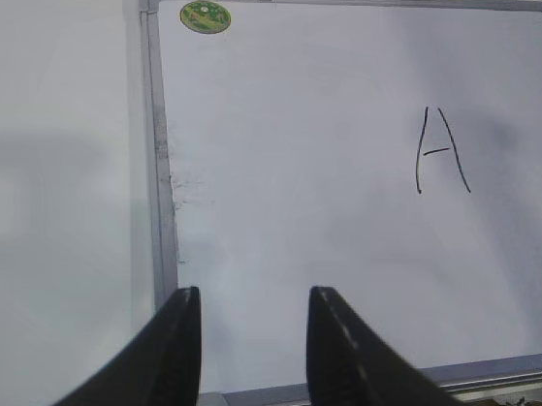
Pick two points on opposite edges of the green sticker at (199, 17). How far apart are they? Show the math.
Physical size ≈ 5.3 cm
Opposite edges: (180, 17), (230, 17)
Size in the image = 230 − 180 = 50 px
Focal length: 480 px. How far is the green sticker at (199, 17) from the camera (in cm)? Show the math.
Distance from the camera = focal length × physical size / size in the image = 480 × 5.3 / 50 = 50.9 cm
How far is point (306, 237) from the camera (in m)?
0.38
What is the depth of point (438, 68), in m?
0.52
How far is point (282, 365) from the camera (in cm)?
32.5
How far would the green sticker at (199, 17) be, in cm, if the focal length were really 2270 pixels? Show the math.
Distance from the camera = focal length × physical size / size in the image = 2270 × 5.3 / 50 = 240.6 cm
